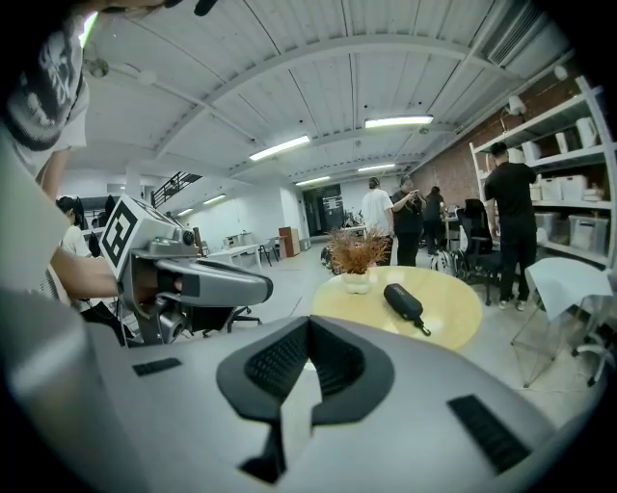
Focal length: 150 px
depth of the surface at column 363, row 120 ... 2.2 m
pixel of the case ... column 405, row 303
